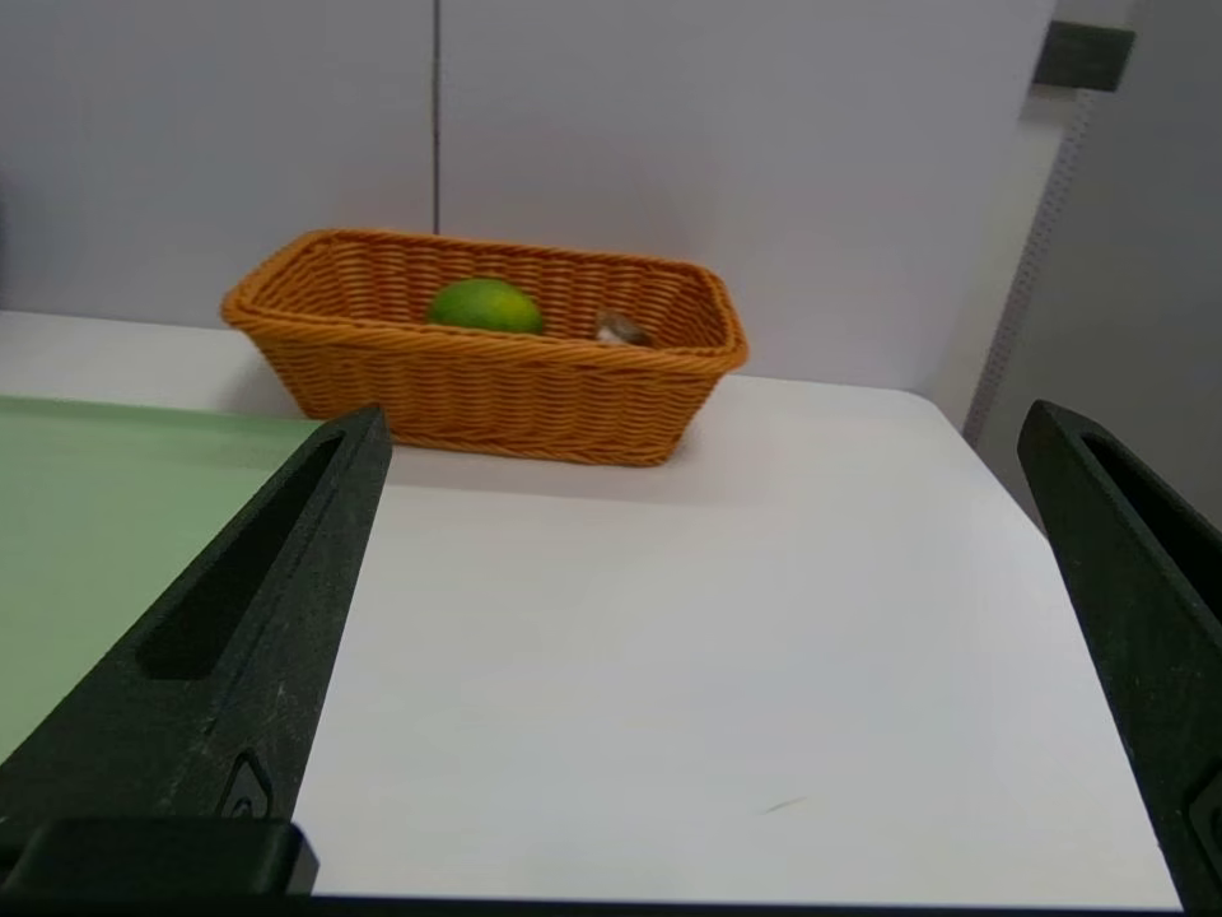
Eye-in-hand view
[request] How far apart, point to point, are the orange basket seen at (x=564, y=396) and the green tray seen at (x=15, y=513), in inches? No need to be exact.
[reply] approx 11 in
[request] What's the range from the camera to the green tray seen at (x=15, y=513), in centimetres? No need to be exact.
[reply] I'd say 39 cm.
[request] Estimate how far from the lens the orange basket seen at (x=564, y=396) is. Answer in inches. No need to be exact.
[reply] Somewhere near 18 in.
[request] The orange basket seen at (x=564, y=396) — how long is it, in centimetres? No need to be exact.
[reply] It measures roughly 26 cm.
